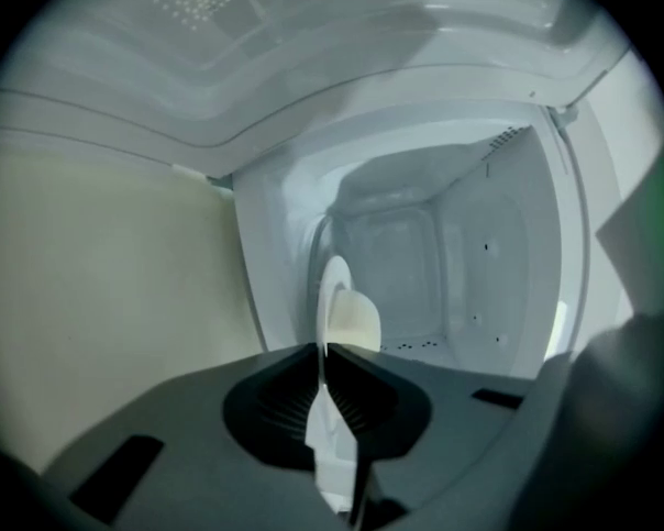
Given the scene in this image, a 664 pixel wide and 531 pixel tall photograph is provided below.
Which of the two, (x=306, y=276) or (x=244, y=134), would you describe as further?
(x=306, y=276)

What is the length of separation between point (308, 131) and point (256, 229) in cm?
6.3

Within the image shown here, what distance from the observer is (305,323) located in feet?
0.414

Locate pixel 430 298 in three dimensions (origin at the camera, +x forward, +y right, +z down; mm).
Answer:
(307, 198, 67)

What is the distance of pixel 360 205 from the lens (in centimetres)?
27.3

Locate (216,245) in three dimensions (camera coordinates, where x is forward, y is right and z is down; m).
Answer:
(0.099, -0.080, -0.013)

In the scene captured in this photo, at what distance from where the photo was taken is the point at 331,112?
57 mm

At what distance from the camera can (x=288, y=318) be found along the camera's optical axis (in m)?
0.106

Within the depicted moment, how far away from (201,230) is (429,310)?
14.86 inches

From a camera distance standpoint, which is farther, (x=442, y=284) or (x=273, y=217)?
(x=442, y=284)

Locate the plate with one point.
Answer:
(333, 280)

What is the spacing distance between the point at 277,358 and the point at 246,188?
3.97 inches

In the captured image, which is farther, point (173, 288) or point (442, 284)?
point (442, 284)

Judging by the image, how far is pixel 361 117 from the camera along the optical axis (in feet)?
0.207

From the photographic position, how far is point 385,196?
25.6 cm

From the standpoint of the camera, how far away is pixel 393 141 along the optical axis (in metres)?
0.077

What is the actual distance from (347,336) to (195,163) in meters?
0.159

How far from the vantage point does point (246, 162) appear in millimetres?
76
